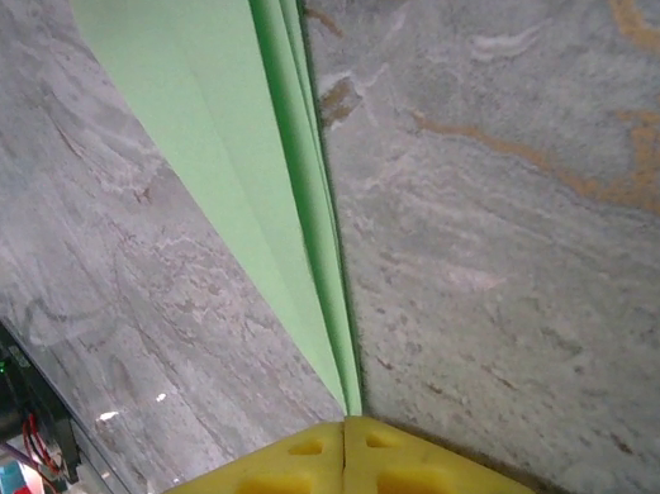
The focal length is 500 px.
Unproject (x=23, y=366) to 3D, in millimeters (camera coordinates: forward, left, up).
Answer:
(399, 248, -97)

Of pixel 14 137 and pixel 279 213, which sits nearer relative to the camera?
pixel 279 213

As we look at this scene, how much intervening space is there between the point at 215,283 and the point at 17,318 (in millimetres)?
341

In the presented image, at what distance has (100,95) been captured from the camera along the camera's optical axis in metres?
0.151

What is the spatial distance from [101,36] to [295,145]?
8.4 centimetres

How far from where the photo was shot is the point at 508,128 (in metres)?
0.062

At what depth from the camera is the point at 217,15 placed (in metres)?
0.097

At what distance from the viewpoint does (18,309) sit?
1.222 ft

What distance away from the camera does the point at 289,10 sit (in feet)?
0.269

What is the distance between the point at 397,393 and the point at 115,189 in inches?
4.68

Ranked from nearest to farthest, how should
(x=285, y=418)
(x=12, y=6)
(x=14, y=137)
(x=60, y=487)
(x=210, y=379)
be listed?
(x=285, y=418) < (x=210, y=379) < (x=12, y=6) < (x=14, y=137) < (x=60, y=487)

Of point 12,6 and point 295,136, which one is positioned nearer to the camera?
point 295,136

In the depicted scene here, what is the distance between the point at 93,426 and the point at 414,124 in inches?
11.69

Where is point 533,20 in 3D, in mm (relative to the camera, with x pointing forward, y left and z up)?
(56, -23, 26)

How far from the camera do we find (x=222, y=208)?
11.5 centimetres

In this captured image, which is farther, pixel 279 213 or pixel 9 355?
pixel 9 355

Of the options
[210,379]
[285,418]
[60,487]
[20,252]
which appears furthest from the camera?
[60,487]

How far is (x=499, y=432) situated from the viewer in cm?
7.5

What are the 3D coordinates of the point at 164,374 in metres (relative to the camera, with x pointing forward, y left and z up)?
(0.178, 0.060, -0.046)

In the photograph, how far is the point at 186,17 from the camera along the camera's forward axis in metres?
0.104

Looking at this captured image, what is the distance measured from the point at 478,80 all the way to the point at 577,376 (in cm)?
4.1

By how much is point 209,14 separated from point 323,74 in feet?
0.107

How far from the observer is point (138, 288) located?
172 millimetres
